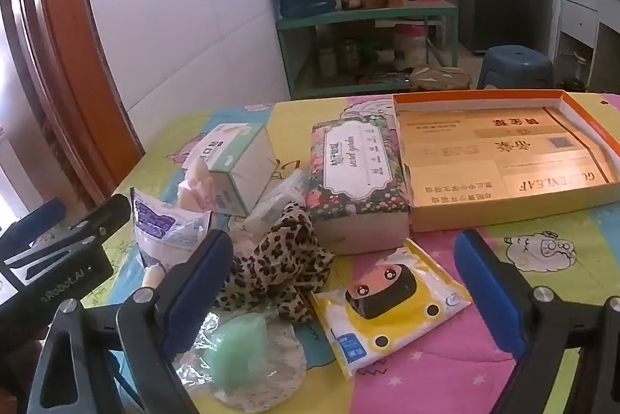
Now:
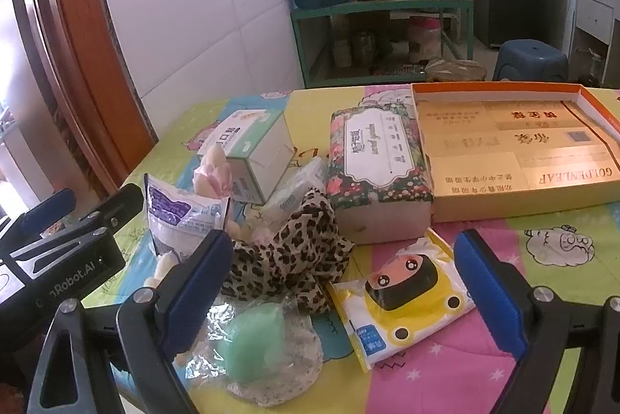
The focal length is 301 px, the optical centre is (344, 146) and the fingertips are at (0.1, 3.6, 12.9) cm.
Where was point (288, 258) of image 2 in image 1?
[268, 270]
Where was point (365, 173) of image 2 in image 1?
[344, 185]
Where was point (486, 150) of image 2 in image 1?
[466, 158]
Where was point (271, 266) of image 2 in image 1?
[252, 277]
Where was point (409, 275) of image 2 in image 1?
[388, 284]
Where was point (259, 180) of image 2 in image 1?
[242, 193]
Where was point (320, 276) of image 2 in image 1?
[301, 287]
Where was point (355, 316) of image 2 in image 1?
[336, 325]
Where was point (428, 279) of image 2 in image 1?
[407, 288]
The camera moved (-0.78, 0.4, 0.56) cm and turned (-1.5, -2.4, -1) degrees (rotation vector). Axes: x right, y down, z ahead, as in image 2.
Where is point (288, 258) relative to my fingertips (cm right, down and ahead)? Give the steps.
Same point in image 1: (268, 270)
Lens distortion: too large to triangulate
Depth by eye ≈ 18.1 cm
Right of the camera ≈ -3.6 cm
Down from the camera ≈ 7.2 cm
From the fingertips = (right, down, depth) - fingertips = (-3.6, 7.2, 18.1) - (0.1, 3.6, 12.9) = (-3.7, 3.6, 5.2) cm
Would closing now pinch that exact spot? no
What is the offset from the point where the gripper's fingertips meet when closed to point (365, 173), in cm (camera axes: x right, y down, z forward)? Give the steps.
Same point in image 1: (344, 185)
Lens distortion: small
With the camera's turn undone = (344, 185) rotated by (1.5, 2.4, 1) degrees = (356, 177)
Shift in x = 356 - 365 = -9 px, too small to triangulate
Depth by eye ≈ 24.2 cm
Right of the camera = (x - centre x) · depth / focal length = (365 - 344) · 24.2 / 301 = 1.7 cm
Down from the camera = (y - centre y) · depth / focal length = (173 - 146) · 24.2 / 301 = 2.2 cm
From the fingertips = (right, down, depth) - fingertips = (1.7, 2.2, 24.2) - (0.1, 3.6, 12.9) = (1.6, -1.4, 11.3) cm
Would closing now pinch that exact spot? no
